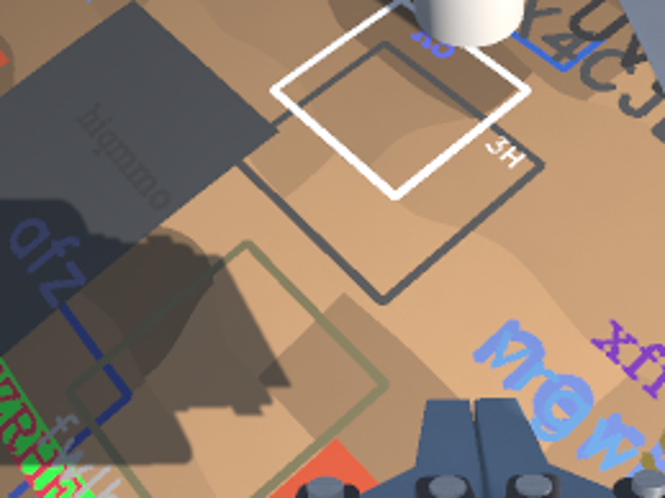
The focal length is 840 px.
- What distance is there between the spot at pixel (401, 109) and the spot at pixel (127, 396)?
(A) 10.5 cm (B) 6.4 cm (C) 17.4 cm (D) 28.6 cm
- A
- Which is closer: the spot at pixel (530, 98), the spot at pixel (584, 453)?
(A) the spot at pixel (530, 98) (B) the spot at pixel (584, 453)
- B
- From the camera's point of view, how much farther is the spot at pixel (86, 201) than the spot at pixel (127, 396)?
(A) 13.2 cm (B) 6.3 cm (C) 3.0 cm
- C
- Could you check if the spot at pixel (88, 186) is closer to the camera than 10 cm?
(A) Yes (B) No
- B
- Checking: how far is the spot at pixel (401, 109) from my camera right now?
(A) 22.7 cm (B) 41.4 cm (C) 12.4 cm (D) 75.5 cm
- A
